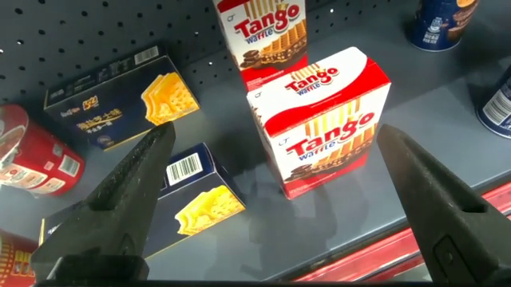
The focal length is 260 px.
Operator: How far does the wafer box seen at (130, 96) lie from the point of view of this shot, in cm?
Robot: around 33.4 centimetres
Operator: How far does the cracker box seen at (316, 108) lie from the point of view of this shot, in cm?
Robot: around 18.6 centimetres
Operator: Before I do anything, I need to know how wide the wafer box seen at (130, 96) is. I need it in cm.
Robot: around 11.1 centimetres
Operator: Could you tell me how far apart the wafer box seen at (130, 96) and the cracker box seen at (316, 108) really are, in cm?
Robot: around 25.5 centimetres
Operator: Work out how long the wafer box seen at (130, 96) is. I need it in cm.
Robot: around 15.9 centimetres
